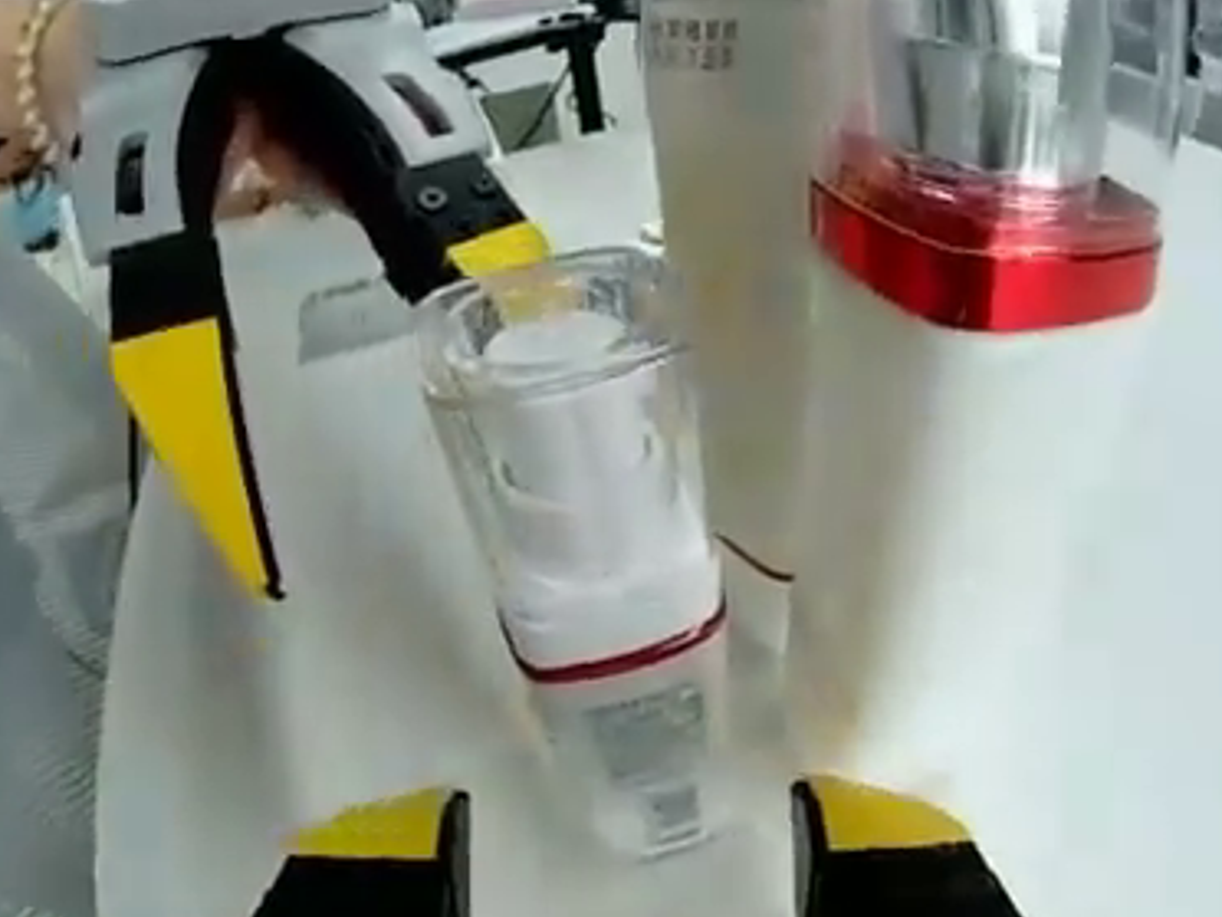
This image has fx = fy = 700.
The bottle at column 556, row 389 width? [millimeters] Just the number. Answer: 25
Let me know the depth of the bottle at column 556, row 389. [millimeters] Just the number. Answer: 63
